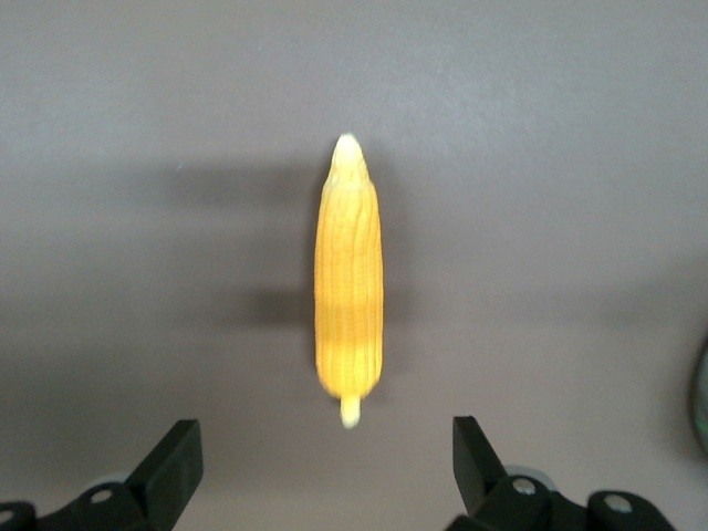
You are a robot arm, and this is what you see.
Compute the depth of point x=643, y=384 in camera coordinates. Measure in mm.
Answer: Somewhere near 332 millimetres.
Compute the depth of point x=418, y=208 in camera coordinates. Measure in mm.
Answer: Somewhere near 299 millimetres.
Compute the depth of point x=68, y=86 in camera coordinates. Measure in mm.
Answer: Somewhere near 284 millimetres.
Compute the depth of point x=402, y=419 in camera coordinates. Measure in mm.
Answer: Somewhere near 346 millimetres.
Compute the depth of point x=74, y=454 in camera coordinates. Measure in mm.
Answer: Somewhere near 365 millimetres.
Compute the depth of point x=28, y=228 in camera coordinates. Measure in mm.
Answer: Somewhere near 312 millimetres.
